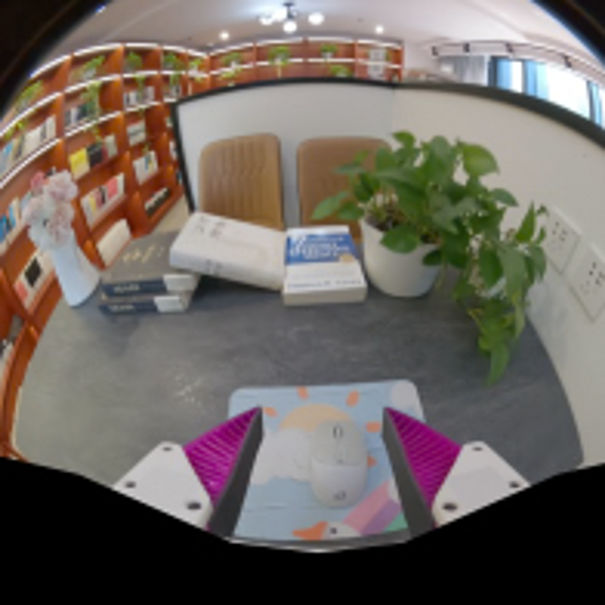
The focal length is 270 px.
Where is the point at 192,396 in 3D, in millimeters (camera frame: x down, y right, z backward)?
(132, -157, -346)

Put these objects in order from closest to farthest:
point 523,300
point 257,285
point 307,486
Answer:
point 307,486 < point 523,300 < point 257,285

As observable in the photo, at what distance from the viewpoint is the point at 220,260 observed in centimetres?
44.3

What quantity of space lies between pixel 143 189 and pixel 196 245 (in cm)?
286.3

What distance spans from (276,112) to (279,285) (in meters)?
1.087

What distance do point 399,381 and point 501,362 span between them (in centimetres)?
15.2

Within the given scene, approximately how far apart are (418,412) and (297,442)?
6.26 inches

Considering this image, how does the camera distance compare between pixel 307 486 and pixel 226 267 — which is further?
pixel 226 267

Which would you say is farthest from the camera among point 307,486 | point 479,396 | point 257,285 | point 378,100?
point 378,100

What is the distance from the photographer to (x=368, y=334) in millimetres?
409

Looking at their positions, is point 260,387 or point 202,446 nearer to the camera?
point 202,446

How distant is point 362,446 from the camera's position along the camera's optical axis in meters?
0.257

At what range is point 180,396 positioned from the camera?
1.132 feet

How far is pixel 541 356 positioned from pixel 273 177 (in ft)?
4.032

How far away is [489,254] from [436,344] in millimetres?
166

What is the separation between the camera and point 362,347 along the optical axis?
0.393 meters

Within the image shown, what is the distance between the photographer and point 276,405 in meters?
0.332

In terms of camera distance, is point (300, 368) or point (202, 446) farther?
point (300, 368)

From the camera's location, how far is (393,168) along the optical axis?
274mm

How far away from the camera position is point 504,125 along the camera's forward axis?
362 mm

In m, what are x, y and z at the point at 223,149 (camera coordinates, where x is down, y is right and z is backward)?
(-0.728, -0.385, -1.101)

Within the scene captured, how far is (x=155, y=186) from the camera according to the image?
8.950ft

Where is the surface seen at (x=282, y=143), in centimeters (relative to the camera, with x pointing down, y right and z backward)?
(-79.9, -11.2, -118.8)
